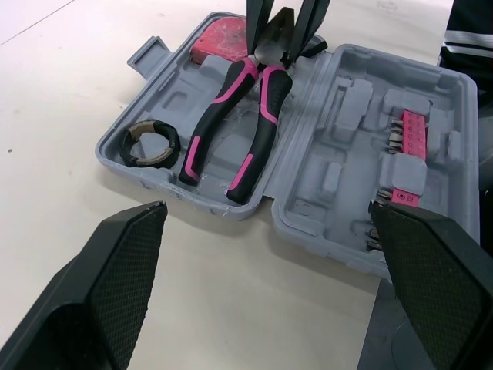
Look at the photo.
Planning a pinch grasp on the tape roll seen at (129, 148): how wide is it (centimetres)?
~4.3 centimetres
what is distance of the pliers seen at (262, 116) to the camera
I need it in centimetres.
~20.7 centimetres
